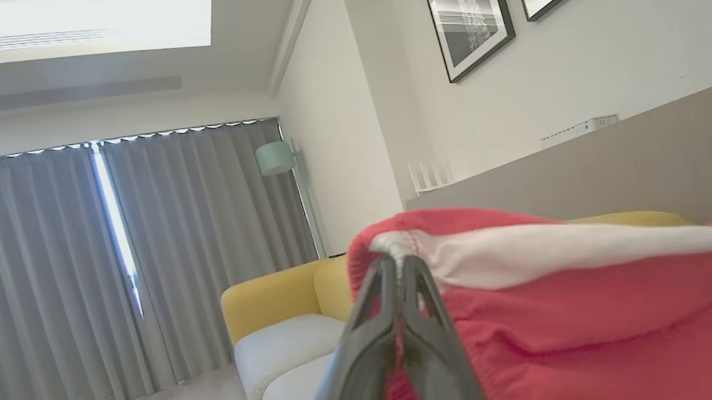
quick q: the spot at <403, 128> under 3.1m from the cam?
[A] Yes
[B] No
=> A
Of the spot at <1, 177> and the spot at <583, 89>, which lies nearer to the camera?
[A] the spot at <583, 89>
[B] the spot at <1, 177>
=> A
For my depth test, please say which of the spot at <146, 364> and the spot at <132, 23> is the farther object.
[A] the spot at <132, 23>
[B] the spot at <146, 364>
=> B
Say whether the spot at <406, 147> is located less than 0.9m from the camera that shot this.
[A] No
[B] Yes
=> A
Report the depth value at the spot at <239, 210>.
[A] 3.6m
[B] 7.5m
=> A
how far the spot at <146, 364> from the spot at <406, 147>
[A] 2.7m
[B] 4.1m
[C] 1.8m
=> A
